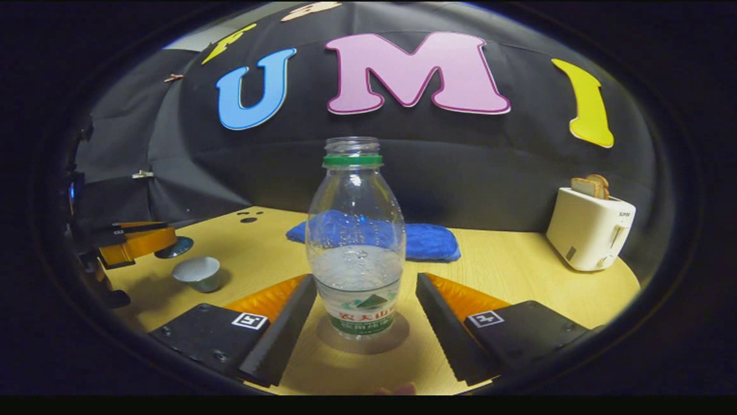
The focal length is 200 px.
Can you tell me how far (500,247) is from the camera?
0.327m

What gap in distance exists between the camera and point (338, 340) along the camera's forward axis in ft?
0.457

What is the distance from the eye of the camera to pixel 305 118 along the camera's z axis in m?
0.410

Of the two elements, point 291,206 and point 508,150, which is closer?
point 508,150

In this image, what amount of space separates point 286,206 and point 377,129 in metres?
0.386

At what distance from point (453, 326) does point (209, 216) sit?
78.7 centimetres

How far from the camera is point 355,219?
104 mm

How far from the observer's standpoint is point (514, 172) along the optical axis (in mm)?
336

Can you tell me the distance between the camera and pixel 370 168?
10.9 centimetres

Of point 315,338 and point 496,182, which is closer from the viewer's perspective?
point 315,338

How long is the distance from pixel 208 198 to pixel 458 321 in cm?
76.5

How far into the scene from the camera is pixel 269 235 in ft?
1.275

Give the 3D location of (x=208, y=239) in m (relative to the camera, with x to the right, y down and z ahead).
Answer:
(-0.389, 0.084, 0.338)

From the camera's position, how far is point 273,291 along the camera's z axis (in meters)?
0.105

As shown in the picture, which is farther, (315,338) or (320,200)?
(315,338)

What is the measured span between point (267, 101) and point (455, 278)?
2.033 ft

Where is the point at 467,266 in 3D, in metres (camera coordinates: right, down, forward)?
(0.161, 0.107, 0.272)

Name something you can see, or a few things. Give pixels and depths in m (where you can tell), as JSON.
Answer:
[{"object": "clear water bottle", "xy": [355, 250]}, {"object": "open pale teacup", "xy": [198, 273]}, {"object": "round coaster", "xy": [364, 345], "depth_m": 0.134}, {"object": "lid", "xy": [175, 248]}, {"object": "white toaster", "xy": [589, 228]}]
